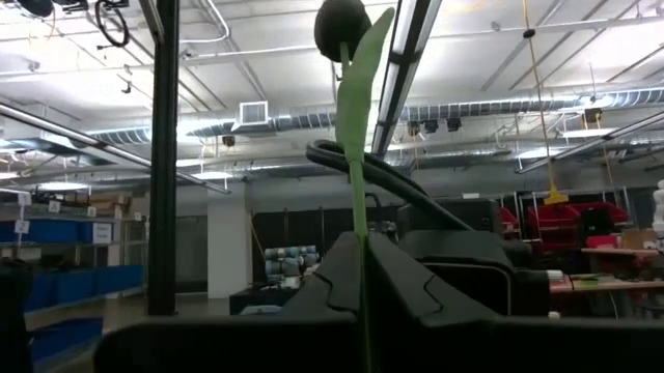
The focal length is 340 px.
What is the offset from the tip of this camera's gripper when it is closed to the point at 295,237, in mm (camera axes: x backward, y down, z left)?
(-4413, 654, 527)

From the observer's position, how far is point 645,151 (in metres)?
4.626

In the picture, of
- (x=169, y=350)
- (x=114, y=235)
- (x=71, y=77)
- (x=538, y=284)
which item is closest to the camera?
(x=169, y=350)

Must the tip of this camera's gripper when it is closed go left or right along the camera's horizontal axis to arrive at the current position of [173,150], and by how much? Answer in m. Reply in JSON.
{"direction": "left", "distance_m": 0.317}

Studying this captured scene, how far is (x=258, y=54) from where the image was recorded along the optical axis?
314.2 cm

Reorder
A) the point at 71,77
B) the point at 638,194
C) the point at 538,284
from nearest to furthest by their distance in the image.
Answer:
the point at 538,284 < the point at 71,77 < the point at 638,194

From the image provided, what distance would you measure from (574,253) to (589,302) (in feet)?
1.756

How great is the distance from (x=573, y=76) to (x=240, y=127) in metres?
3.809

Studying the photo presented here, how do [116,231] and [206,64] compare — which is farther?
[116,231]

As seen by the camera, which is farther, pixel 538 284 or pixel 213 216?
pixel 213 216

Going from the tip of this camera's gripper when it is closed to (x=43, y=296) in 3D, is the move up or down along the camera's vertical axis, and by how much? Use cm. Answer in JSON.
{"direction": "down", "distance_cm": 95.1}

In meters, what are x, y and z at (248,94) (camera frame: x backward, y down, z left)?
(-3.894, -1.089, 0.991)

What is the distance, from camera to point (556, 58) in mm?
3390

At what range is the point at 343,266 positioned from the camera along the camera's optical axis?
7.8 centimetres

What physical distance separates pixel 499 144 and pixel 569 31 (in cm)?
196.2

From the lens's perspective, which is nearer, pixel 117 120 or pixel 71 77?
pixel 71 77

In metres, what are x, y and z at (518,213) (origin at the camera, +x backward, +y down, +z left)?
(-4.454, 0.347, -2.475)

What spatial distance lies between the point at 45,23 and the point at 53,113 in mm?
1592

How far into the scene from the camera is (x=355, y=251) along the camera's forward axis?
8.8cm

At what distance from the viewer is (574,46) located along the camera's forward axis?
3228mm

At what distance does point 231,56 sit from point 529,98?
326.9 cm

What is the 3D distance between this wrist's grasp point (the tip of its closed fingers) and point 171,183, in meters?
0.606

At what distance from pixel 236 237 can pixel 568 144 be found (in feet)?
16.329

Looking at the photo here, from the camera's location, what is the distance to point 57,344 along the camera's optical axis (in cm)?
317.5

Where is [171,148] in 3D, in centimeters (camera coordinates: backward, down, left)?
(-63.4, -7.5, 30.8)

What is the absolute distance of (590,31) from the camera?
303.6 cm

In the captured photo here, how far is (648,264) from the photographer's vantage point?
2876mm
